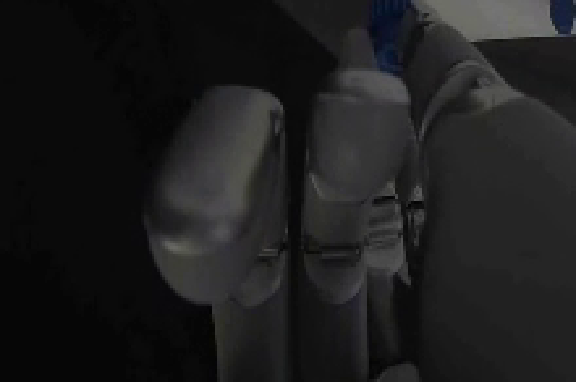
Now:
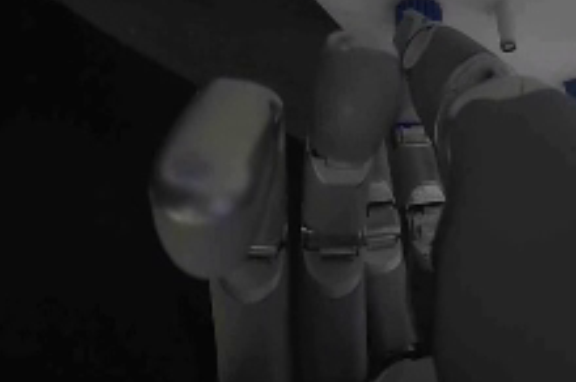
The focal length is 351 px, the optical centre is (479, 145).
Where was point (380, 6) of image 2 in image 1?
out of view
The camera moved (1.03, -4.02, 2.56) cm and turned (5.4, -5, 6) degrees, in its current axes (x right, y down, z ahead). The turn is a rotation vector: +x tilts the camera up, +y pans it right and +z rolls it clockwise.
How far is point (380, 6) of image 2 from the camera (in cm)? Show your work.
In image 1: out of view, so can't triangulate
Depth by eye ≈ 14.5 cm
